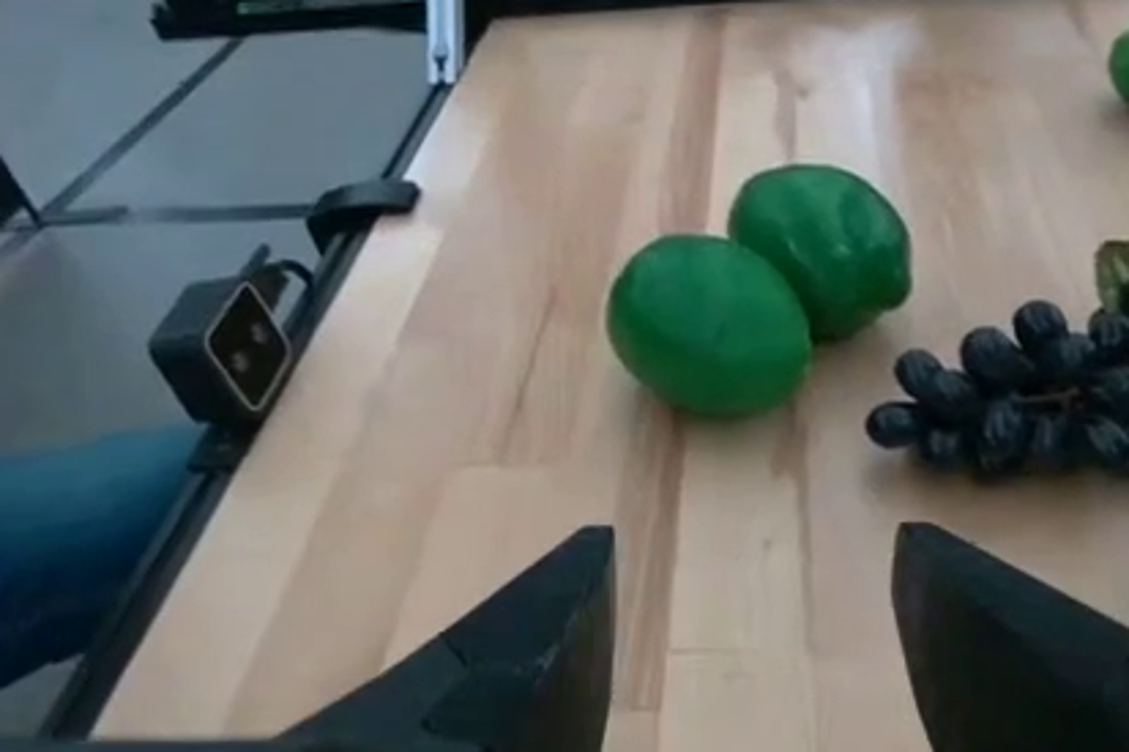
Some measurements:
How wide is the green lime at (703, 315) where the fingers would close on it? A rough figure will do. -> approximately 79 mm
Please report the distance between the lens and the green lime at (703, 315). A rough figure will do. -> approximately 319 mm
